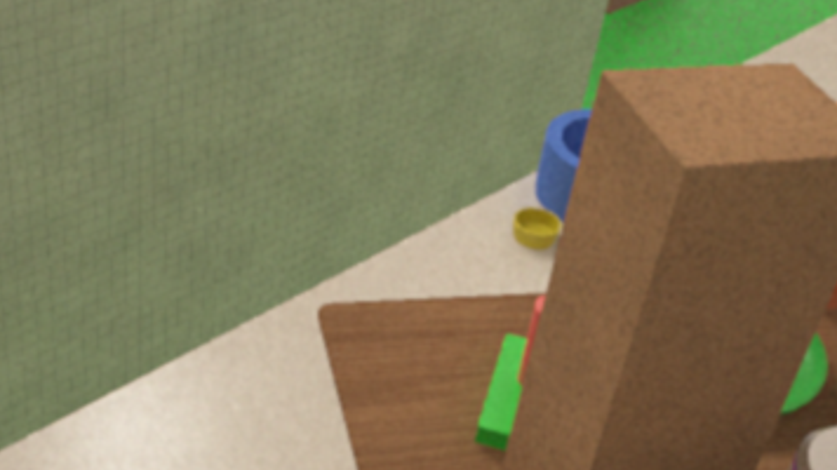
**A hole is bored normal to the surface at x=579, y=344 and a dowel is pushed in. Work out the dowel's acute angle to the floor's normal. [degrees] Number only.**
90

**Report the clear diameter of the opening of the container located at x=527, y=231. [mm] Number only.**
31

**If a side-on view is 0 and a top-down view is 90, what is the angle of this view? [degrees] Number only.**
36

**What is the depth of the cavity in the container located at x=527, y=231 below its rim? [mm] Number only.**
11

